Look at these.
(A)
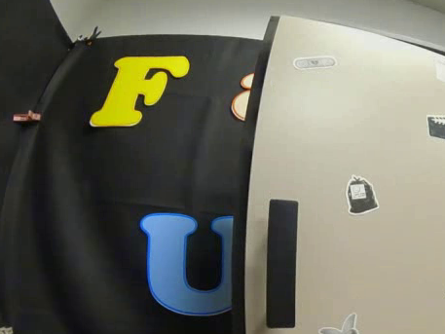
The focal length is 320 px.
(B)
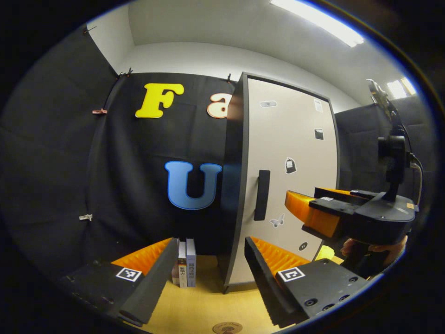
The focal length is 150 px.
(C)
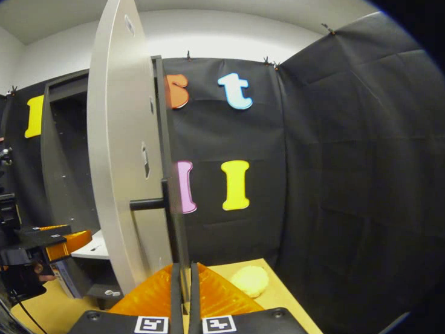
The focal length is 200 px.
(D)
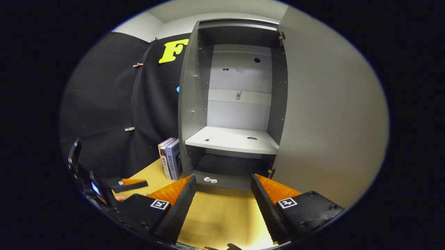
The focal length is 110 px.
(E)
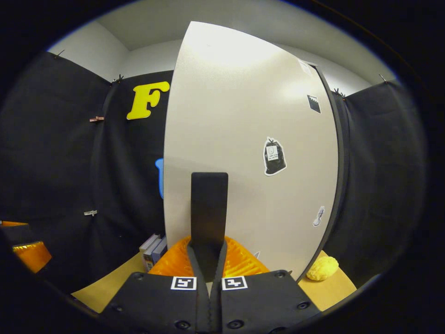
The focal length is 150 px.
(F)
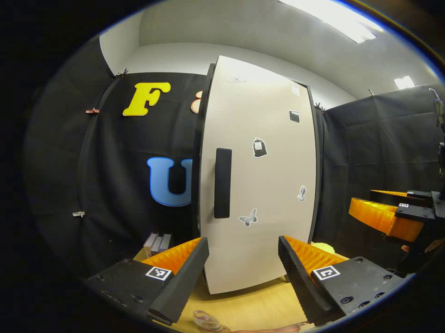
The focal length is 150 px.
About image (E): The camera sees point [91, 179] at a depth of 27 in.
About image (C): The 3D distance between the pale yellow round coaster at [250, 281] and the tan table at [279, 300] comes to 6 in.
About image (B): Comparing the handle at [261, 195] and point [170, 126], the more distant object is point [170, 126].
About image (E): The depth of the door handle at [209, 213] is 4 in.
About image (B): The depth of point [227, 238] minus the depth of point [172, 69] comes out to -18 in.
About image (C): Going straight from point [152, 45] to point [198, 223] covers 55 in.
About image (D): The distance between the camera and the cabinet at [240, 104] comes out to 23 in.
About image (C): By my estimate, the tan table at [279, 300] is 22 in from the camera.
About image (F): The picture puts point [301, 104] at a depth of 16 in.
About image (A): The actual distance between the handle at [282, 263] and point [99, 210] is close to 27 in.
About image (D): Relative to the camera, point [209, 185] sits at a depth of 16 in.
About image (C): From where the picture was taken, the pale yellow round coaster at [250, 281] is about 24 in away.
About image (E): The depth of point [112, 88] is 30 in.
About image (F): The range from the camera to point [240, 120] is 13 in.
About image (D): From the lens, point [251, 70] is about 22 in away.
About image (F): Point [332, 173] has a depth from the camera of 42 in.
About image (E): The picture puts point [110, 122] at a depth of 30 in.
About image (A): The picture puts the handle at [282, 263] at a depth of 13 in.
